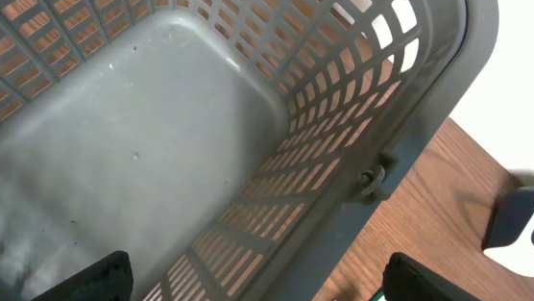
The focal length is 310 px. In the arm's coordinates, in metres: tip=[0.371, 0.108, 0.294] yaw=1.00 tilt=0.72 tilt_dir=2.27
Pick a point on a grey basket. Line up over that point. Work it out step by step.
Grey basket: at (252, 101)
Going straight down, the gripper lands at: (194, 241)
Error right in the image ≈ 0.065 m
Error up in the image ≈ 0.178 m
Image right, in the arm's axes = (cos(yaw), sin(yaw)) = (cos(1.00), sin(1.00)) = (0.540, 0.841)
Image up, in the arm's axes = (-sin(yaw), cos(yaw)) = (-0.841, 0.540)
Move = error right × image right + error up × image up = 0.065 × (0.540, 0.841) + 0.178 × (-0.841, 0.540) = (-0.115, 0.151) m
Target = tip + move = (0.371, 0.108) + (-0.115, 0.151) = (0.256, 0.259) m
Distance to move = √((-0.115)² + 0.151²) = 0.190 m
Lined up to begin with (within 0.02 m)? 0.190 ≥ 0.02, so no
